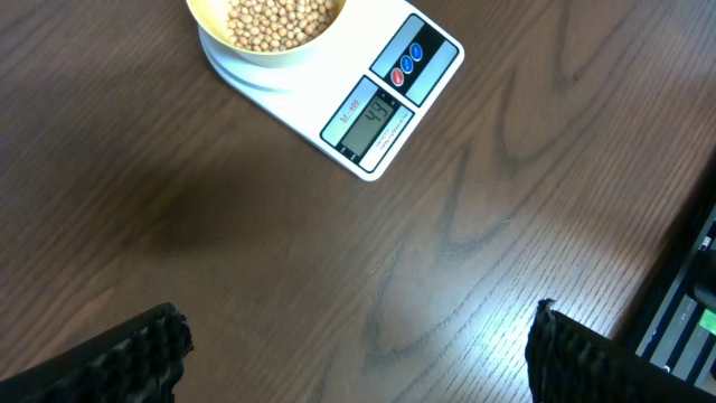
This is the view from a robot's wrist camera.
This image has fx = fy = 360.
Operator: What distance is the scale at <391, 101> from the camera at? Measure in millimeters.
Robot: Close to 314 millimeters.
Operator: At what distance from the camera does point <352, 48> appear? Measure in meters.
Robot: About 0.31 meters from the camera.
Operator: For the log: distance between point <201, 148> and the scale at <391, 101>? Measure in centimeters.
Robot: 17 centimeters or so.
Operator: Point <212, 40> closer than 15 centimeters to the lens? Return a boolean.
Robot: false
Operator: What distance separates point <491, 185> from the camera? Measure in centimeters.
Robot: 33 centimeters.
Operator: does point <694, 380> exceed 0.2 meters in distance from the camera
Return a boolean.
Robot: true
